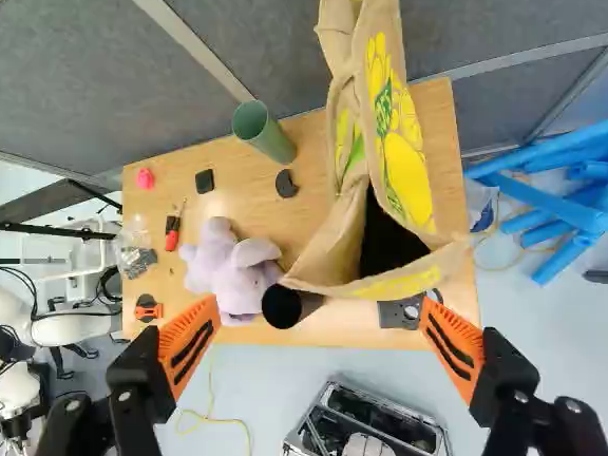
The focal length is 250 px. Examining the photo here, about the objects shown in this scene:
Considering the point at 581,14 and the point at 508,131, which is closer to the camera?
the point at 581,14

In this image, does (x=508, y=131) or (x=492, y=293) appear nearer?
(x=508, y=131)

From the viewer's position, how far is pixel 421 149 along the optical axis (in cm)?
52.7

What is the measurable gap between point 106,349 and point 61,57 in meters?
2.196

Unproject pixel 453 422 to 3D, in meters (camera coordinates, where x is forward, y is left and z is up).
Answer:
(1.050, -0.692, -0.903)

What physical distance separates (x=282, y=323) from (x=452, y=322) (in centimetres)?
40.9

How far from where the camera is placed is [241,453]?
55.54 inches

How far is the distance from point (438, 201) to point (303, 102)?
0.448 meters

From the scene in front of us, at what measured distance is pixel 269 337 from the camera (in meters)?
0.668

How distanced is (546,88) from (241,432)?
207.0 cm

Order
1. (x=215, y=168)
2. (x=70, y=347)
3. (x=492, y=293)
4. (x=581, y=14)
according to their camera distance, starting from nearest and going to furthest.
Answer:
(x=581, y=14), (x=215, y=168), (x=492, y=293), (x=70, y=347)

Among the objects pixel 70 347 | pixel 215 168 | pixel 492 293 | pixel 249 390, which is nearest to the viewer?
pixel 215 168

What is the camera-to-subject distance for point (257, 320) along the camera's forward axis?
69.0cm

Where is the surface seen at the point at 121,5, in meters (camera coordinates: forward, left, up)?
(0.456, 0.305, 0.372)

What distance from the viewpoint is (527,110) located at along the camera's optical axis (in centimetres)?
79.8

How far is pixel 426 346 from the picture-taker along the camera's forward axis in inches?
20.59

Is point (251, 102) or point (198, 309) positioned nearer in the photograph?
point (198, 309)

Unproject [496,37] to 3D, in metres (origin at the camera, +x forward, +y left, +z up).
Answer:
(0.532, -0.410, 0.405)

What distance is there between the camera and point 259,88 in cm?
66.6

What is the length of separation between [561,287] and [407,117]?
1109 mm

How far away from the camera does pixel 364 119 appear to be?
0.322 m

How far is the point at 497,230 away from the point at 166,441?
236.5 centimetres

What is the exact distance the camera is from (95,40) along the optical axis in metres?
0.518
